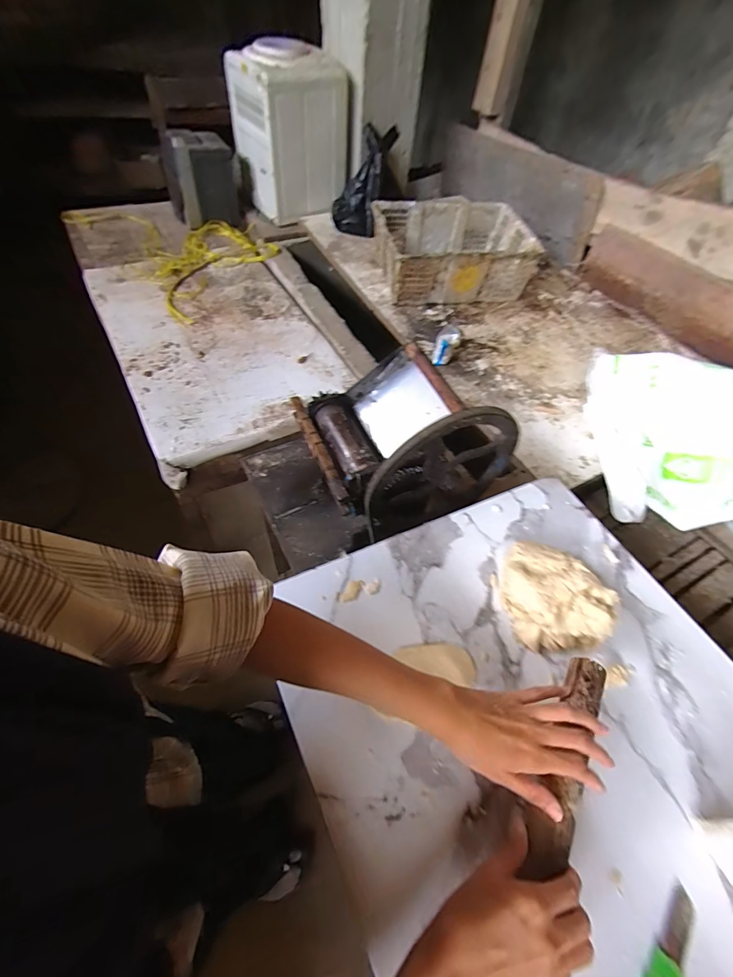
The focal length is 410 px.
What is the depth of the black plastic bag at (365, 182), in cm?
146.7
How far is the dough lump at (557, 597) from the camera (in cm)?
49.4
